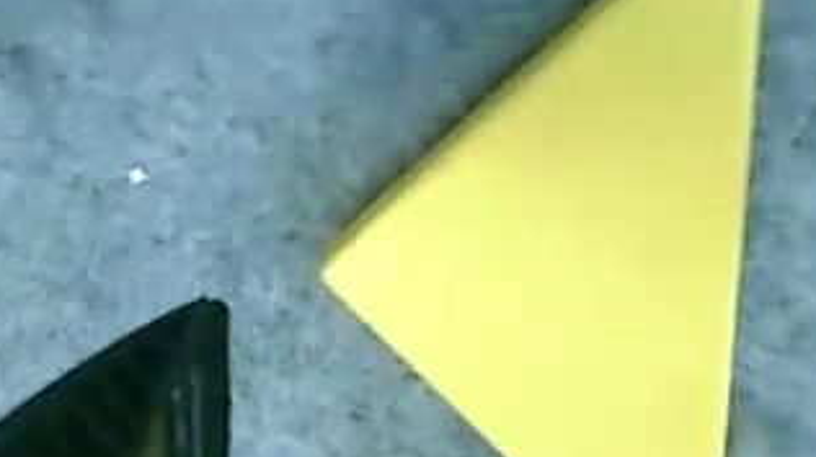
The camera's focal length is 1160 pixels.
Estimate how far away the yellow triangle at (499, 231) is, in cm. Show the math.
Actual size ~ 4.4 cm
Edge pixels: (359, 219), (740, 252)
Apparent size = sqrt((740 - 359)**2 + (252 - 219)**2) = 382 px
Depth = focal length * actual size / apparent size = 1160 * 4.4 / 382 = 13.4 cm
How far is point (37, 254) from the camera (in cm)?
15.5
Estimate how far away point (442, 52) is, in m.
0.135
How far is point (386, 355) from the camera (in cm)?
14.9
